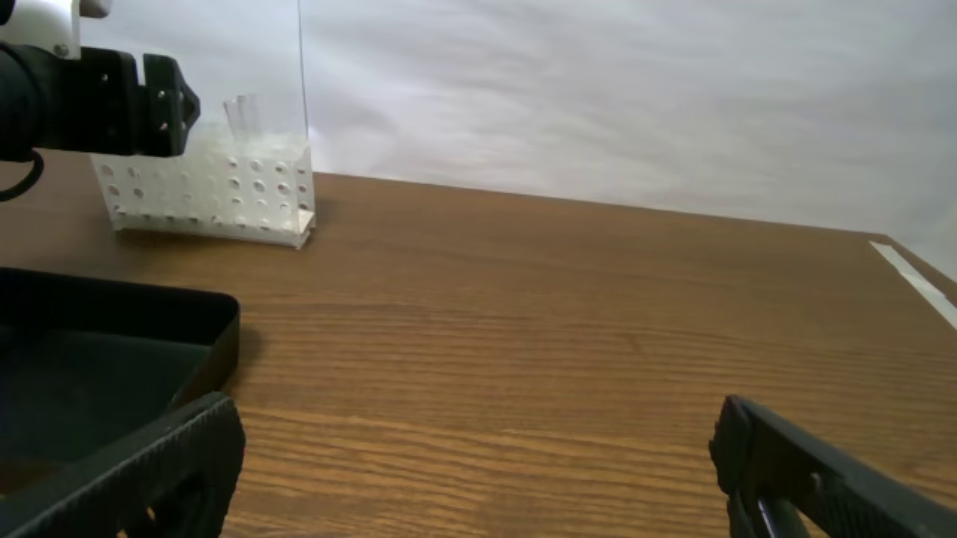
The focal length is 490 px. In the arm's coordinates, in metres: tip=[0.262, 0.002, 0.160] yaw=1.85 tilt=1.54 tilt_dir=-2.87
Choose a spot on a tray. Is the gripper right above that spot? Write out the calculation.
Tray: at (105, 351)
Spot straight below the gripper: below the image
Offset right in the image ~ -0.238 m
Offset up in the image ~ 0.182 m
Image right, in the arm's axes = (cos(yaw), sin(yaw)) = (cos(1.85), sin(1.85)) = (-0.276, 0.961)
Image up, in the arm's axes = (-sin(yaw), cos(yaw)) = (-0.961, -0.276)
Move = offset right * image right + offset up * image up = -0.238 * (-0.276, 0.961) + 0.182 * (-0.961, -0.276) = (-0.109, -0.279) m
Goal = tip + move = (0.262, 0.002) + (-0.109, -0.279) = (0.153, -0.277) m
Length of the move = sqrt((-0.109)**2 + (-0.279)**2) = 0.300 m
Lined up (within 0.02 m)? 0.300 >= 0.02, so no
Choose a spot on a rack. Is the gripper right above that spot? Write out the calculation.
Rack: at (211, 186)
Spot straight below the gripper: below the image
Offset right in the image ~ -0.234 m
Offset up in the image ~ 0.342 m
Image right, in the arm's axes = (cos(yaw), sin(yaw)) = (cos(1.85), sin(1.85)) = (-0.276, 0.961)
Image up, in the arm's axes = (-sin(yaw), cos(yaw)) = (-0.961, -0.276)
Move = offset right * image right + offset up * image up = -0.234 * (-0.276, 0.961) + 0.342 * (-0.961, -0.276) = (-0.264, -0.319) m
Goal = tip + move = (0.262, 0.002) + (-0.264, -0.319) = (-0.002, -0.317) m
Length of the move = sqrt((-0.264)**2 + (-0.319)**2) = 0.414 m
Lined up (within 0.02 m)? 0.414 >= 0.02, so no
